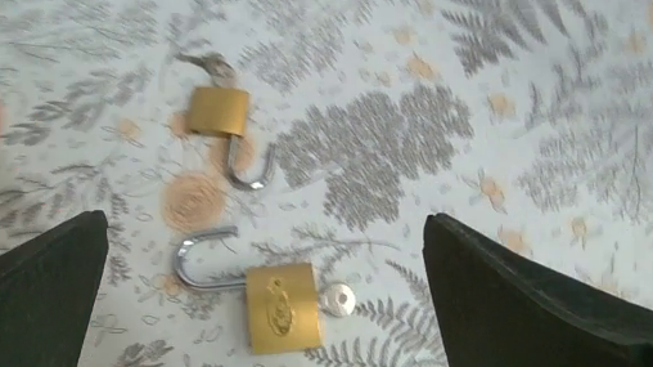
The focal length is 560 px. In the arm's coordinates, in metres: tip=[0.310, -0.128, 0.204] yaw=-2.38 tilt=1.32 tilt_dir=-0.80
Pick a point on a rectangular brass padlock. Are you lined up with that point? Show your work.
Rectangular brass padlock: pixel (280, 287)
Going straight down, the gripper lands at: (280, 320)
Gap right in the image ≈ 0.000 m
Gap up in the image ≈ 0.018 m
Image right, in the arm's axes = (cos(yaw), sin(yaw)) = (cos(-2.38), sin(-2.38)) = (-0.724, -0.690)
Image up, in the arm's axes = (-sin(yaw), cos(yaw)) = (0.690, -0.724)
Move = gap right × image right + gap up × image up = 0.000 × (-0.724, -0.690) + 0.018 × (0.690, -0.724) = (0.012, -0.013) m
Target = tip + move = (0.310, -0.128) + (0.012, -0.013) = (0.322, -0.141) m
Distance to move = √(0.012² + (-0.013)²) = 0.018 m
Lined up (within 0.02 m)? 0.018 < 0.02, so yes
